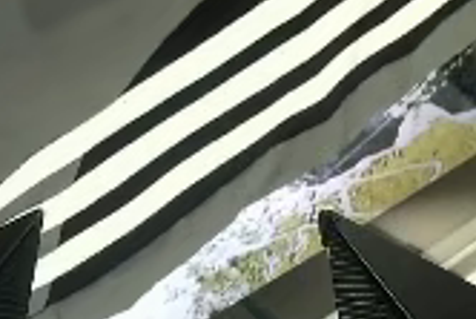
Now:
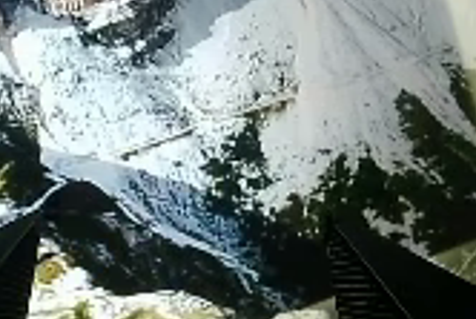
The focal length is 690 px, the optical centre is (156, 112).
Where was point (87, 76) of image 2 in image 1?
out of view
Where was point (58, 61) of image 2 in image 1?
out of view
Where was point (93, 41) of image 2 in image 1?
out of view
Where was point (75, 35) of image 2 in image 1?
out of view
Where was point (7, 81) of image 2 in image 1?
out of view
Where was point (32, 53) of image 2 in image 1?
out of view
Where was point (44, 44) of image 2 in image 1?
out of view
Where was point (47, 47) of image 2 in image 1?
out of view
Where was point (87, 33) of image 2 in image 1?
out of view
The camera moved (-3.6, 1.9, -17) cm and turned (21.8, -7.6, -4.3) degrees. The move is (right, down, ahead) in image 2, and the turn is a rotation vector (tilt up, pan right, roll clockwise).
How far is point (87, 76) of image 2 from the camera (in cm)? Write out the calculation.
Same point in image 1: out of view, so can't triangulate
Depth ≈ 44.8 cm
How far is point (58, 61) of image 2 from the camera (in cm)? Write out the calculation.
Same point in image 1: out of view, so can't triangulate
Depth ≈ 44.4 cm
